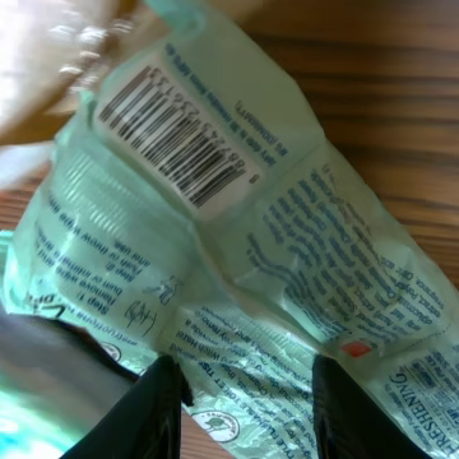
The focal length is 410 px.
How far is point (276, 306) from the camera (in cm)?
8.2
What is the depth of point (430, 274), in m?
0.085
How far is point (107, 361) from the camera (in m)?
0.131
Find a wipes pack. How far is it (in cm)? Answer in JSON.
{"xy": [207, 242], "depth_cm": 7.7}
